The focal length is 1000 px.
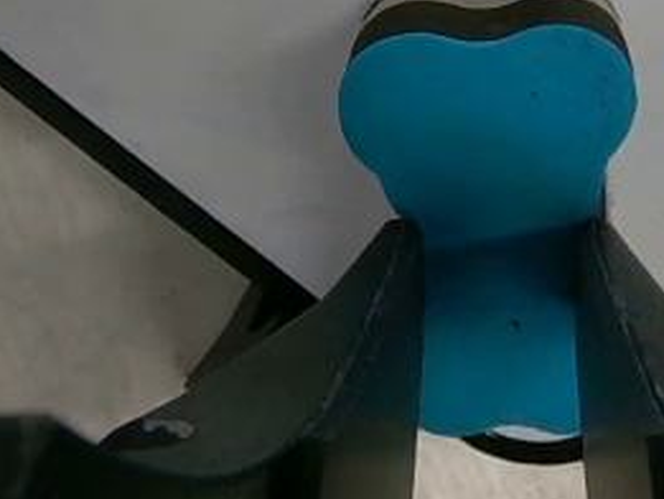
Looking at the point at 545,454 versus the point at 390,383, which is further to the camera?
the point at 545,454

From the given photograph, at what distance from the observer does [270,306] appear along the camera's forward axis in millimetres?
180

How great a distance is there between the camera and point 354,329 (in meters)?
0.103

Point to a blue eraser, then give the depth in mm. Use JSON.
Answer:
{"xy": [489, 123], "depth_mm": 127}

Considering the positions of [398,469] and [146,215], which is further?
[146,215]

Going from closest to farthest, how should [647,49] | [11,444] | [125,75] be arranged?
[11,444]
[647,49]
[125,75]

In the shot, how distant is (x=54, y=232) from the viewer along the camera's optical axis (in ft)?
0.635

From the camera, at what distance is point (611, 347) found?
99 millimetres

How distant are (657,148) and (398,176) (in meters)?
0.039

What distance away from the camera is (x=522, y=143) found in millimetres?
129

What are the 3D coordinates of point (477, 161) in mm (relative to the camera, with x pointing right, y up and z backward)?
(19, 12, -131)

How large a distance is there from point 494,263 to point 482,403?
0.027 meters

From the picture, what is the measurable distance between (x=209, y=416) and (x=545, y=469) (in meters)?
0.150

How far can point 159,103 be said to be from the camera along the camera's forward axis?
156 millimetres

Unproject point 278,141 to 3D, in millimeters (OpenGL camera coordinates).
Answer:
(-8, 17, -157)

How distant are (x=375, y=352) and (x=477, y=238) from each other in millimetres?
46

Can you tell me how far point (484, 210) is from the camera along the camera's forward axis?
0.447ft

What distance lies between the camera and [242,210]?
166mm
